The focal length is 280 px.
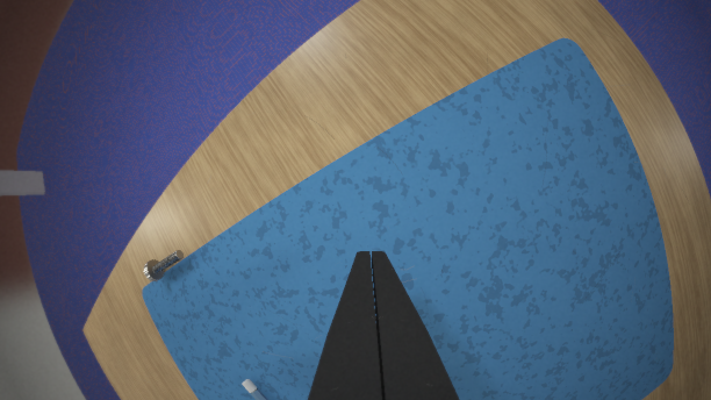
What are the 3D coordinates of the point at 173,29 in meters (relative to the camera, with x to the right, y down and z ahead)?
(-0.896, -0.837, 1.020)

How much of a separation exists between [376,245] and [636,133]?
192mm

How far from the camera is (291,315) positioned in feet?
0.588

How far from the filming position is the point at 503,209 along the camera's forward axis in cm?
14.5

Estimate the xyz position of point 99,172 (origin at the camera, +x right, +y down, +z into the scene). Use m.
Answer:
(-1.528, -0.159, 1.201)

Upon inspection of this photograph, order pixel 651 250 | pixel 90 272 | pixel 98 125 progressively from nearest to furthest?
pixel 651 250 → pixel 98 125 → pixel 90 272

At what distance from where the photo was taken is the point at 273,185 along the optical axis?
18.0 centimetres

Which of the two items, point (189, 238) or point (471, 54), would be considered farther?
point (189, 238)

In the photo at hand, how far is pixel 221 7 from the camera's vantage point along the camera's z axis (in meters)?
0.941

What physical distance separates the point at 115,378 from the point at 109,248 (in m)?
1.373

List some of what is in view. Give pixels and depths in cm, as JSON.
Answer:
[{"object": "bolt", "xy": [156, 269], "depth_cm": 19.7}]

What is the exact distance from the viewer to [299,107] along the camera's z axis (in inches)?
6.87

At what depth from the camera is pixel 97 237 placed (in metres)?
1.232

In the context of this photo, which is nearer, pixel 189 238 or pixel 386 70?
pixel 386 70

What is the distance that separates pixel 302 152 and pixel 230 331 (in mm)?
151

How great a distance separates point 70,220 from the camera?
4.504 feet

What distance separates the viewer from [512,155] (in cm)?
14.2

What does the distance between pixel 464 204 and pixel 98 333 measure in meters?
0.514
